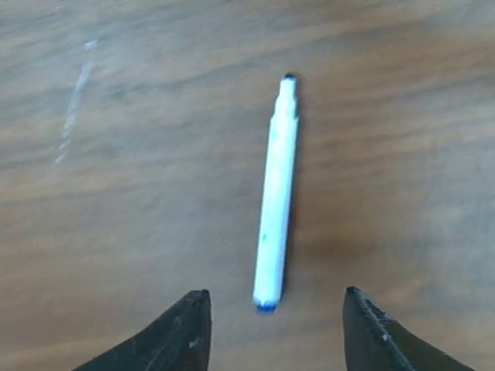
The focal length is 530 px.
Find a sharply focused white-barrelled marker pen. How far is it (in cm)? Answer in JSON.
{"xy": [285, 120], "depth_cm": 17.8}
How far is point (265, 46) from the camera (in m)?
0.177
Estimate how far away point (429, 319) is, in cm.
19.7
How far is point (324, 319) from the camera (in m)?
0.202
